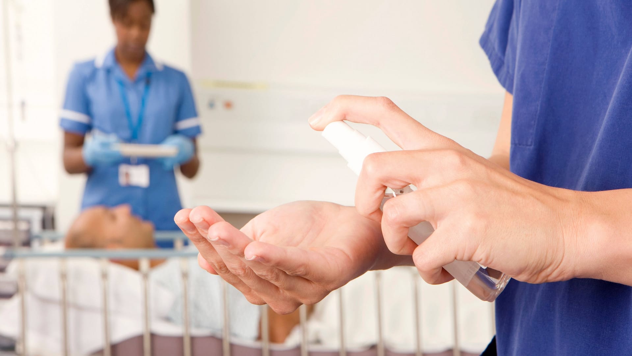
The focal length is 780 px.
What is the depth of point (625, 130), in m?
1.008
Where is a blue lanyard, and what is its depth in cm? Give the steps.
Pixel: (140, 110)
Edges: (133, 141), (147, 73)
Apparent size = √((147 - 133)² + (141 - 73)²) = 69 px
Real size ≈ 21.6 cm
Depth = focal length · real size / apparent size = 780 · 21.6 / 69 = 244.2 cm
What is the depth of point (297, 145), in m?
2.916
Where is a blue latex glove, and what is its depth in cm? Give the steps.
Pixel: (100, 151)
Edges: (81, 151), (119, 151)
Apparent size = 119 - 81 = 38 px
Real size ≈ 11.2 cm
Depth = focal length · real size / apparent size = 780 · 11.2 / 38 = 229.9 cm
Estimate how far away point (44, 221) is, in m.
2.774
